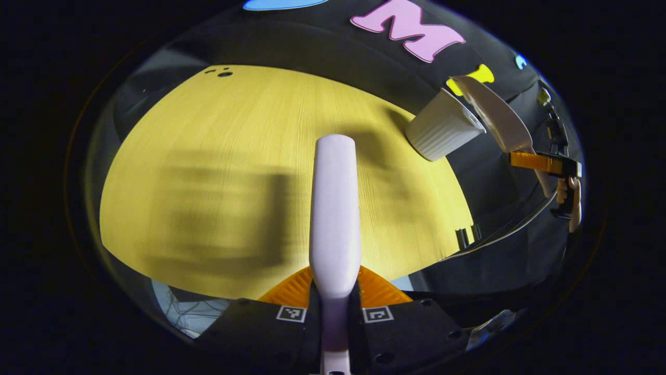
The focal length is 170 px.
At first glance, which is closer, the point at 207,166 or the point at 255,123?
the point at 207,166

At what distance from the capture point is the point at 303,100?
357 mm

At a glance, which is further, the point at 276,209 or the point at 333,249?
the point at 276,209

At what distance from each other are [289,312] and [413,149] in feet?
1.833

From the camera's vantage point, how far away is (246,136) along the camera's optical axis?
0.243 meters

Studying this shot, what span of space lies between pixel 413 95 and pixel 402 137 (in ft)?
1.219

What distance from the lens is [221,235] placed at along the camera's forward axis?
164 millimetres

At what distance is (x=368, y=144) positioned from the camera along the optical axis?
371 mm

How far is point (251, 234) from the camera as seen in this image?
18.3 cm

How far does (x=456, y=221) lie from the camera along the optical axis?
1.385 feet

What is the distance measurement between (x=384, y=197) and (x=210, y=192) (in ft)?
0.965

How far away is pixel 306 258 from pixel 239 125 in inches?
10.74

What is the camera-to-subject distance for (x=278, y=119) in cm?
29.2

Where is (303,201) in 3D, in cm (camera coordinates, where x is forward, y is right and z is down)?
(23.6, -4.2, 1.8)

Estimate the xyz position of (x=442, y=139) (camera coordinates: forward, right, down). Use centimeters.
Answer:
(43.3, 35.8, -18.9)

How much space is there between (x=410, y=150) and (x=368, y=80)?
15.58 inches

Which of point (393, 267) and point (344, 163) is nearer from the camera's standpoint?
point (344, 163)

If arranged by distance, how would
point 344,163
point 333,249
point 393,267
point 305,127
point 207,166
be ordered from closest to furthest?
point 333,249
point 344,163
point 207,166
point 393,267
point 305,127

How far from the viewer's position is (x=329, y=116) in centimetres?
36.4

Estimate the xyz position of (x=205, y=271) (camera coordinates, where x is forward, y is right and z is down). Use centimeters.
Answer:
(13.2, -15.2, 10.9)

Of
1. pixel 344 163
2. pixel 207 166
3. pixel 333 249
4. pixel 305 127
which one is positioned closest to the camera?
pixel 333 249

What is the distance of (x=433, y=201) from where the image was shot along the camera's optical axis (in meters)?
0.394

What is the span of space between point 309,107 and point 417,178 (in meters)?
0.343
